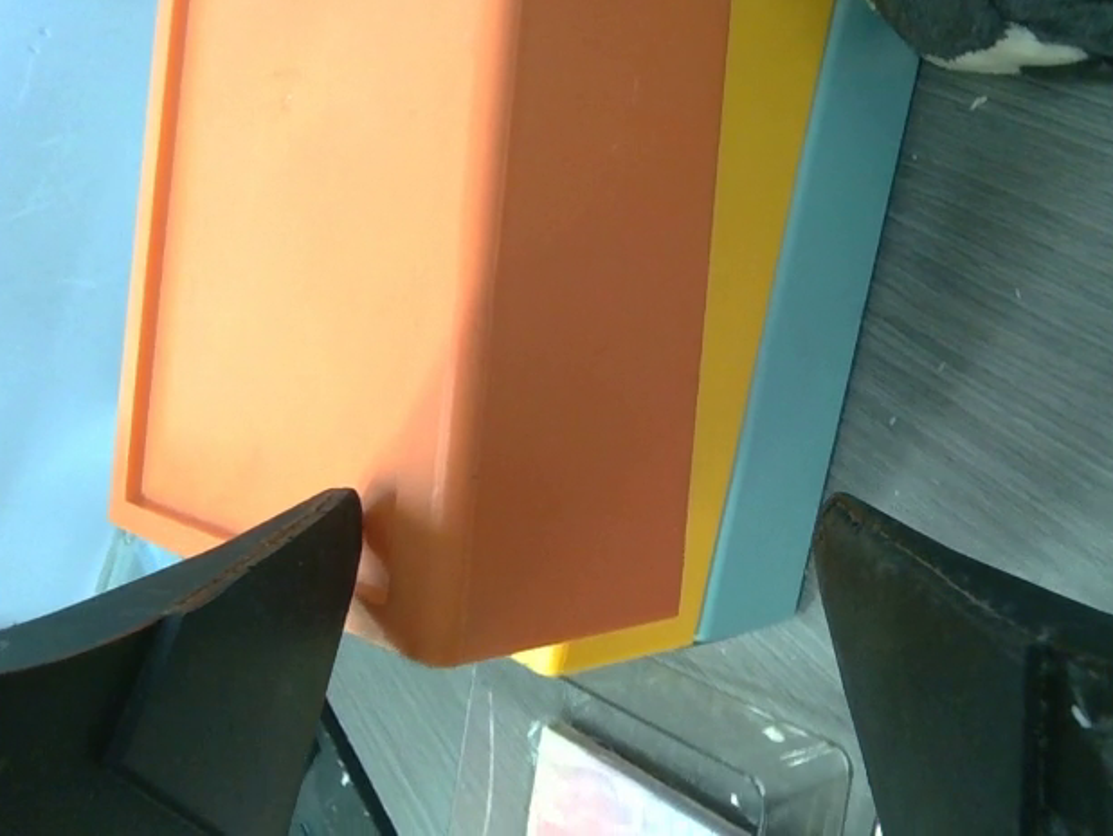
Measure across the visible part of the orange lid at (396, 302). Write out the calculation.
True size ≈ 16.4 cm
Edge pixels: (134, 281), (702, 327)
Size in the image = sqrt((702 - 134)^2 + (327 - 281)^2) = 570 px
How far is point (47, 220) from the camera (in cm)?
61.9
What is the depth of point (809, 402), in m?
0.290
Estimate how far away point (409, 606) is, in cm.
14.8
